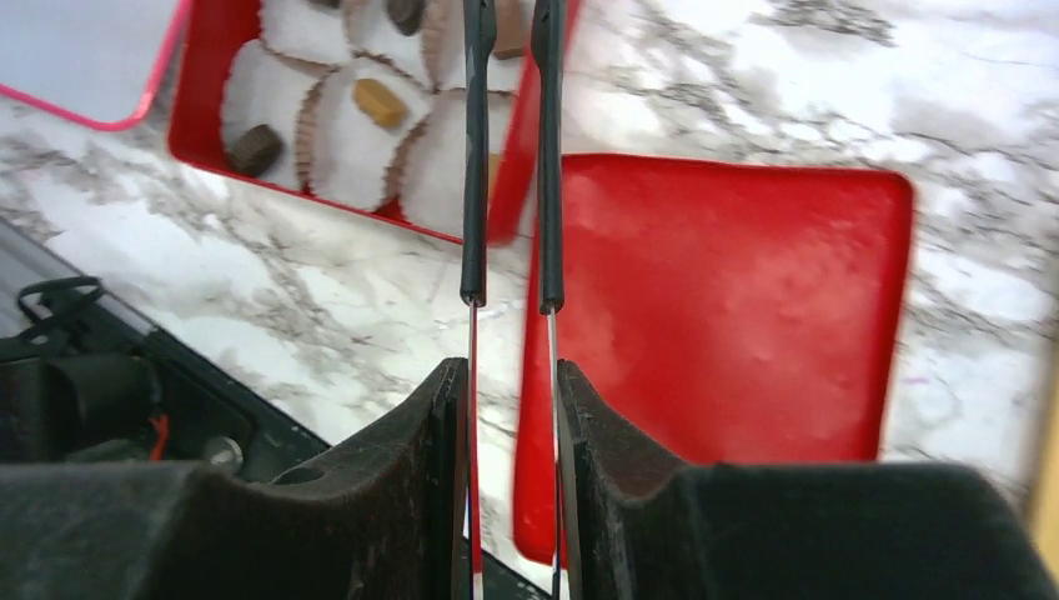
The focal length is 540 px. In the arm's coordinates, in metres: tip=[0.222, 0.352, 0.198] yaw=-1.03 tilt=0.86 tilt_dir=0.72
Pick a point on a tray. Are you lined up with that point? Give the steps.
Tray: pixel (737, 263)
Going straight down, the gripper lands at: (586, 325)
Offset right in the picture ~ 0.085 m
Offset up in the picture ~ 0.035 m
Picture right, in the arm's axes = (cos(yaw), sin(yaw)) = (cos(-1.03), sin(-1.03)) = (0.515, -0.857)
Picture up, in the arm's axes = (-sin(yaw), cos(yaw)) = (0.857, 0.515)
Move = offset right * picture right + offset up * picture up = 0.085 * (0.515, -0.857) + 0.035 * (0.857, 0.515) = (0.074, -0.055) m
New position = tip + move = (0.222, 0.352) + (0.074, -0.055) = (0.296, 0.297) m
Length of the move = sqrt(0.074**2 + (-0.055)**2) = 0.092 m
Lined up (within 0.02 m)? 0.092 >= 0.02, so no
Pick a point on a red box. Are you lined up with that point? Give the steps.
Red box: pixel (222, 24)
Going straight down, the gripper lands at: (586, 325)
Offset right in the picture ~ -0.207 m
Offset up in the picture ~ 0.180 m
Picture right, in the arm's axes = (cos(yaw), sin(yaw)) = (cos(-1.03), sin(-1.03)) = (0.515, -0.857)
Picture up, in the arm's axes = (-sin(yaw), cos(yaw)) = (0.857, 0.515)
Move = offset right * picture right + offset up * picture up = -0.207 * (0.515, -0.857) + 0.180 * (0.857, 0.515) = (0.048, 0.270) m
New position = tip + move = (0.222, 0.352) + (0.048, 0.270) = (0.270, 0.622) m
Length of the move = sqrt(0.048**2 + 0.270**2) = 0.274 m
Lined up (within 0.02 m)? 0.274 >= 0.02, so no
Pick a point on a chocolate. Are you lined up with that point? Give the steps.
Chocolate: pixel (255, 150)
Going straight down, the gripper lands at: (586, 325)
Offset right in the picture ~ -0.203 m
Offset up in the picture ~ 0.111 m
Picture right, in the arm's axes = (cos(yaw), sin(yaw)) = (cos(-1.03), sin(-1.03)) = (0.515, -0.857)
Picture up, in the arm's axes = (-sin(yaw), cos(yaw)) = (0.857, 0.515)
Move = offset right * picture right + offset up * picture up = -0.203 * (0.515, -0.857) + 0.111 * (0.857, 0.515) = (-0.009, 0.231) m
New position = tip + move = (0.222, 0.352) + (-0.009, 0.231) = (0.213, 0.583) m
Length of the move = sqrt((-0.009)**2 + 0.231**2) = 0.231 m
Lined up (within 0.02 m)? 0.231 >= 0.02, so no
